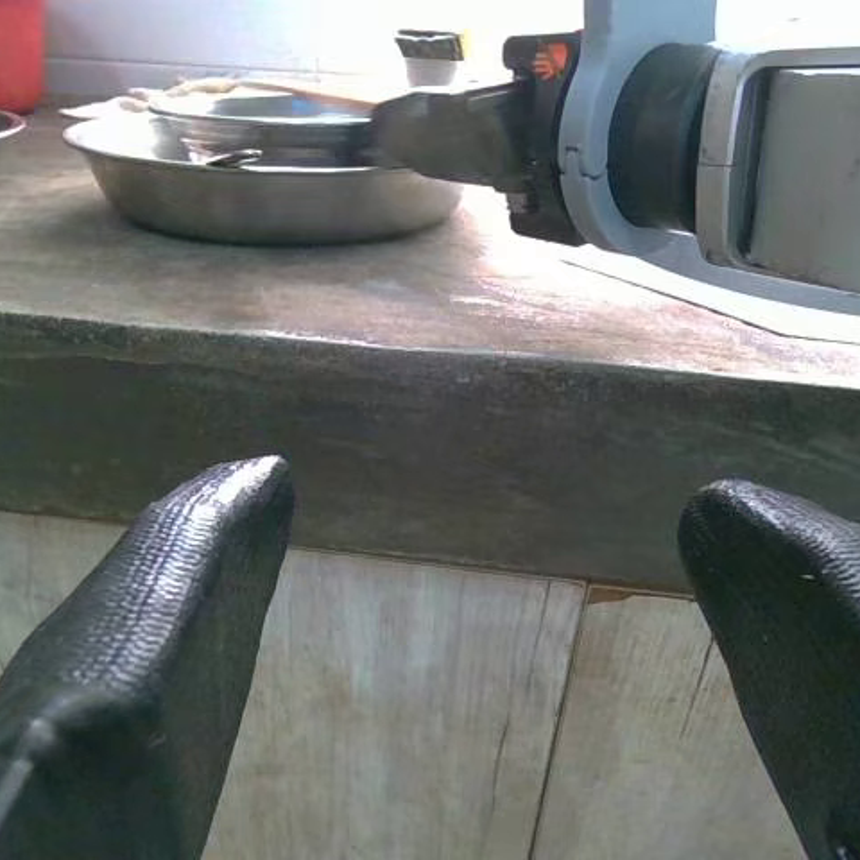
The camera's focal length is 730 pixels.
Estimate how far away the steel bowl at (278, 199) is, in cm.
28.6
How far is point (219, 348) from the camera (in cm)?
21.4
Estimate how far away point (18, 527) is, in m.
0.28
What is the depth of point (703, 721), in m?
0.30
